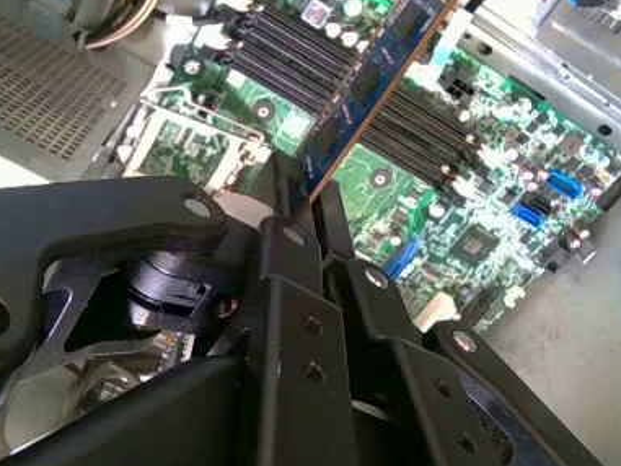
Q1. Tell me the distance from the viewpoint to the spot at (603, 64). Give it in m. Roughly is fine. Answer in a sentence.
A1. The estimated depth of the spot at (603, 64) from the camera is 0.27 metres.

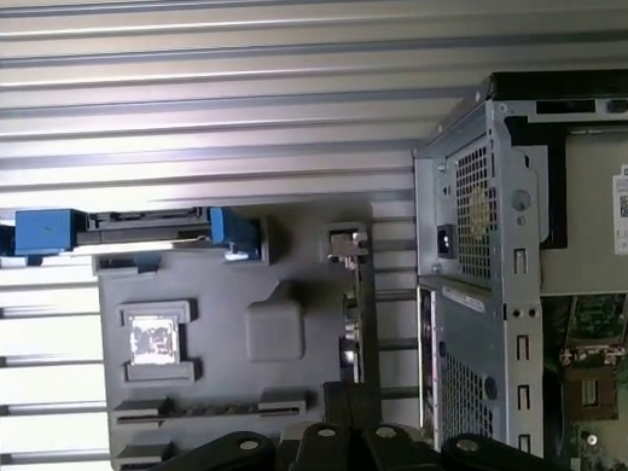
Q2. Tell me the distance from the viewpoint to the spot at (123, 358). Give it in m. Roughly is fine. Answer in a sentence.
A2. The estimated depth of the spot at (123, 358) from the camera is 0.37 metres.

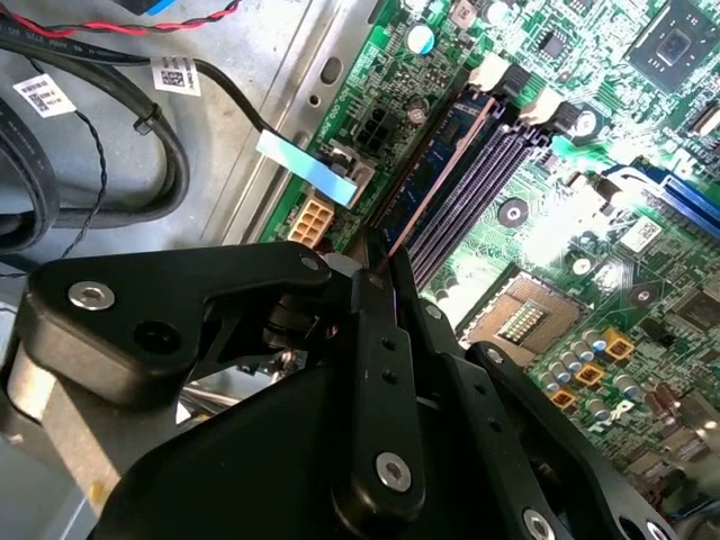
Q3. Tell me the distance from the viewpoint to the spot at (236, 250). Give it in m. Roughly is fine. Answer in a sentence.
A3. The estimated depth of the spot at (236, 250) from the camera is 0.10 metres.

